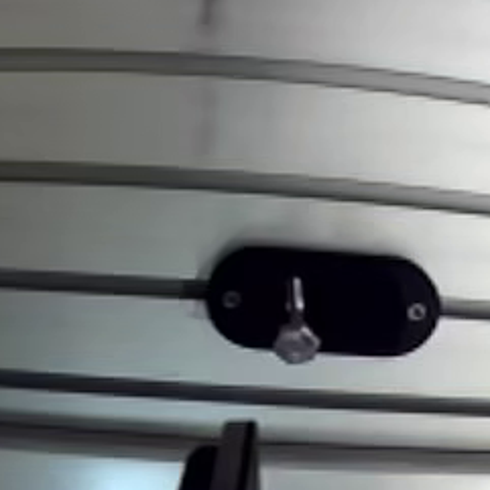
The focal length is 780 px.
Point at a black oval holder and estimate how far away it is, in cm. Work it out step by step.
Pixel: (373, 299)
Opposite edges: (208, 293), (439, 310)
Apparent size = √((439 − 208)² + (310 − 293)²) = 232 px
True size ≈ 10.3 cm
Depth = focal length × true size ÷ apparent size = 780 × 10.3 ÷ 232 = 34.6 cm
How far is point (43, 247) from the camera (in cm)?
33.4
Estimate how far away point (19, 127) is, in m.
0.31
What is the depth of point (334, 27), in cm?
30.9
